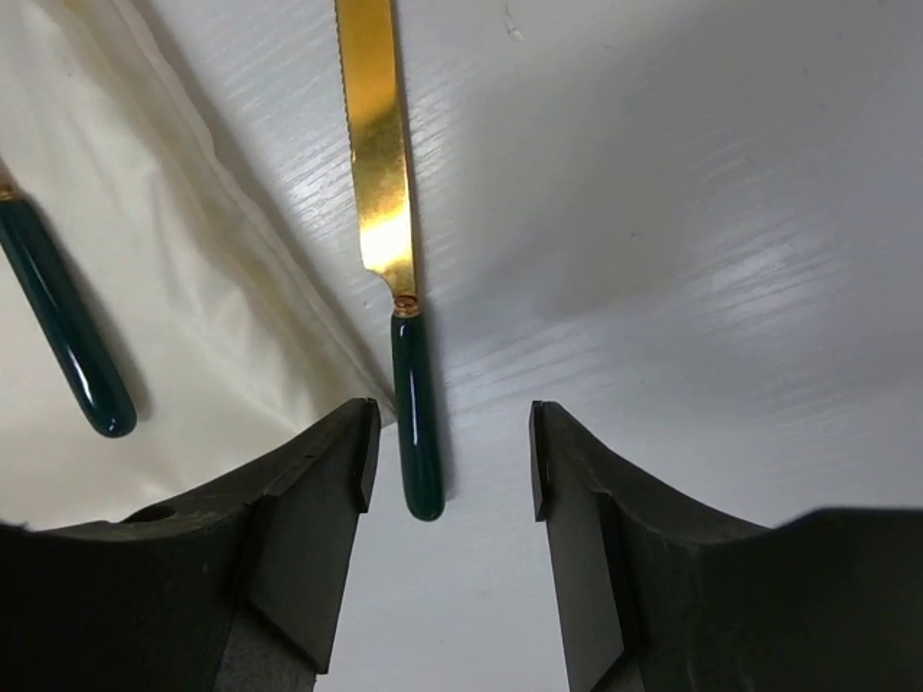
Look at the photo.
### how far forward must the claw go to be level with the gold knife at 377,22
Around 6.8 centimetres.

### Is the gripper more to the left than the gold knife at 377,22 is? Yes or no?
No.

